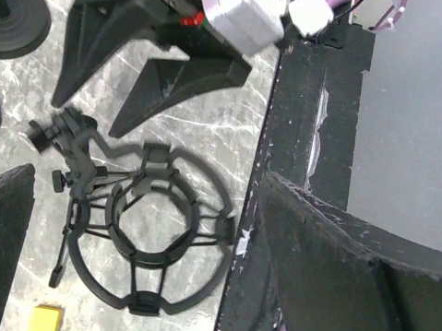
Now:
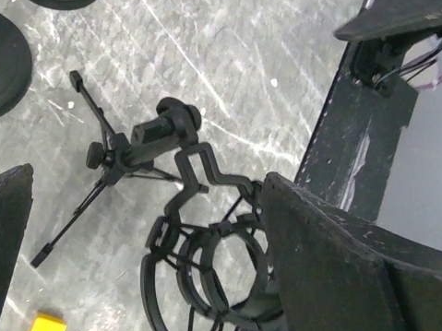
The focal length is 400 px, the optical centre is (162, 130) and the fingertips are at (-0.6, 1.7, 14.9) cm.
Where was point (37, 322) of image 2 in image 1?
[33, 311]
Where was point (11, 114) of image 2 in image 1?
out of view
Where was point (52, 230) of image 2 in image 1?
[39, 237]
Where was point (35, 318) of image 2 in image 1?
[33, 309]
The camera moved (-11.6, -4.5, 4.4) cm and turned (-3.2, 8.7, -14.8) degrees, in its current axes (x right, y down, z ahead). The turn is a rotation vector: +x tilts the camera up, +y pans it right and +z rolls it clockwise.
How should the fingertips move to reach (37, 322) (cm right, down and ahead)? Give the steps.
Match in image 1: (33, 311)
Lens distortion: small
Without the rotation = (33, 311) rotated by (3.2, -8.7, 14.8) degrees = (-76, 248)
Shift in x = -76 - 37 = -113 px
Pixels from centre = -76 - 162 = -238 px
Depth = (focal length × move right - pixels from centre × move ahead) / shift = (400 × (-11.6) - (-238) × 4.4) / (-113) = (-4640 - (-1047.2)) / (-113) = -3592.8 / (-113) = 31.8 cm
Right of the camera = (x - centre x) × depth / focal length = (37 - 162) × 31.8 / 400 = -9.9 cm
Down from the camera = (y - centre y) × depth / focal length = (322 - 130) × 31.8 / 400 = 15.3 cm
Offset = (right, down, depth) - fingertips = (-9.9, 15.3, 31.8) - (-0.6, 1.7, 14.9) = (-9.3, 13.6, 16.9) cm
Is that point where the fingertips would close? no
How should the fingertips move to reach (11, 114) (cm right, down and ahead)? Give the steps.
Match in image 1: out of view, so can't triangulate
Depth by eye ≈ 37.3 cm
Right of the camera = (x - centre x) × depth / focal length = (11 - 162) × 37.3 / 400 = -14.1 cm
Down from the camera = (y - centre y) × depth / focal length = (114 - 130) × 37.3 / 400 = -1.5 cm
Offset = (right, down, depth) - fingertips = (-14.1, -1.5, 37.3) - (-0.6, 1.7, 14.9) = (-13.5, -3.2, 22.4) cm
Is that point where the fingertips would close? no
